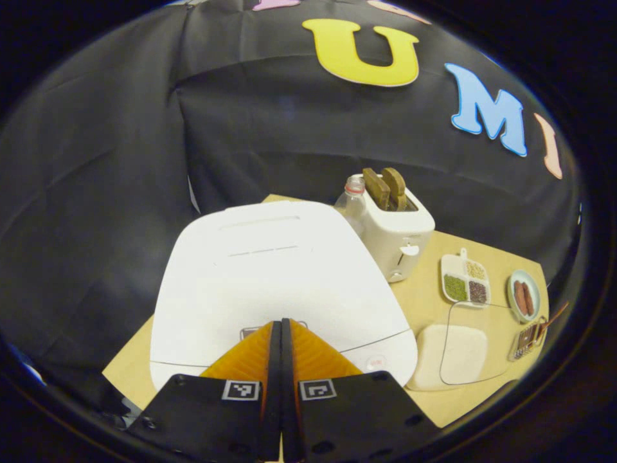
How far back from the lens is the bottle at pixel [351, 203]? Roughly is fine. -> Approx. 37 cm.
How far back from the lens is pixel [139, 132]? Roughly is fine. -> Approx. 46 cm.
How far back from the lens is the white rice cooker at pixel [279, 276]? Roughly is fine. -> Approx. 21 cm.
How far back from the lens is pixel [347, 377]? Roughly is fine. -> Approx. 7 cm.
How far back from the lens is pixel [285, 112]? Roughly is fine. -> Approx. 57 cm.
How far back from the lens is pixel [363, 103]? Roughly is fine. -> Approx. 49 cm.
